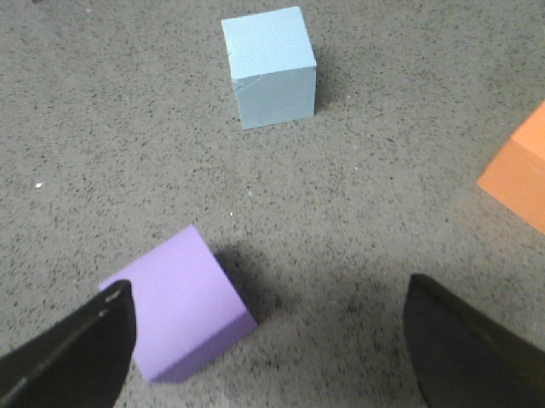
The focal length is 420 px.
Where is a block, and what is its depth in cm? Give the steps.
Pixel: (269, 48)
Edges: (231, 75), (314, 59)
Size in the image = sqrt((314 - 231)^2 + (75 - 59)^2) = 85 px
Real size ≈ 5.9 cm
Depth = focal length * real size / size in the image = 420 * 5.9 / 85 = 29.2 cm
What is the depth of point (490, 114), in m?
0.333
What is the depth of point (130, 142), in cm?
34.4
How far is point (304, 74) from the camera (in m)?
0.297
